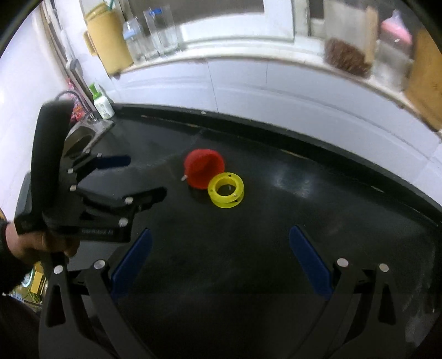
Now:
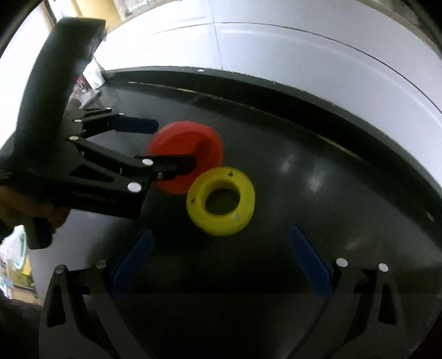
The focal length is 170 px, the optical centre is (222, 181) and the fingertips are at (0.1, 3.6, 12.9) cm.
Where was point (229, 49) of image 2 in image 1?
[225, 100]
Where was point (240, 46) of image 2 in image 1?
[234, 99]
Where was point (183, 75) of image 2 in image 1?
[188, 115]
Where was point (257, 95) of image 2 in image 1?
[251, 131]
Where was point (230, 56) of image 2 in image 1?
[225, 104]
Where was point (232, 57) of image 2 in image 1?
[226, 105]
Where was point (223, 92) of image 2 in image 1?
[222, 128]
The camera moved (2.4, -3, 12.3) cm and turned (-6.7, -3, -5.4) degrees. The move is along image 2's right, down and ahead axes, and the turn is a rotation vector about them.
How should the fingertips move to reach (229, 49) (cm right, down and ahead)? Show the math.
In image 1: (225, 100)
Lens distortion: too large to triangulate
Depth by eye ≈ 16.4 cm
Right of the camera ≈ 0.9 cm
Down from the camera ≈ -16.5 cm
Offset = (right, down, depth) − fingertips = (0.9, -16.5, 16.4) − (0.1, 3.6, 12.9) = (0.8, -20.1, 3.5) cm
Between the fingers? no
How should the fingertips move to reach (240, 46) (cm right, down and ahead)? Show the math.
In image 1: (234, 99)
Lens distortion: too large to triangulate
Depth by eye ≈ 15.3 cm
Right of the camera ≈ 2.1 cm
Down from the camera ≈ -16.0 cm
Offset = (right, down, depth) − fingertips = (2.1, -16.0, 15.3) − (0.1, 3.6, 12.9) = (2.0, -19.6, 2.4) cm
Between the fingers? no
